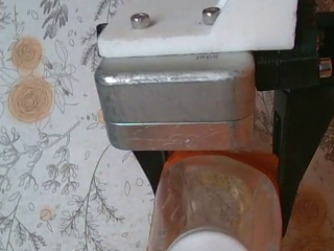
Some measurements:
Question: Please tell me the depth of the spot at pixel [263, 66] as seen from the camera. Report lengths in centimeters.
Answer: It's 11.6 cm away.

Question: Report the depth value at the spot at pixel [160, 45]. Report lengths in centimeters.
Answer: It's roughly 11.0 cm from the lens.

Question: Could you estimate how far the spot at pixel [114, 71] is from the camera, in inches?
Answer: It's about 4.2 in away.

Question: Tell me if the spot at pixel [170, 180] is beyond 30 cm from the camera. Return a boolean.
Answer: False

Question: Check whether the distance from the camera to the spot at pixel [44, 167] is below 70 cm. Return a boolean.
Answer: True

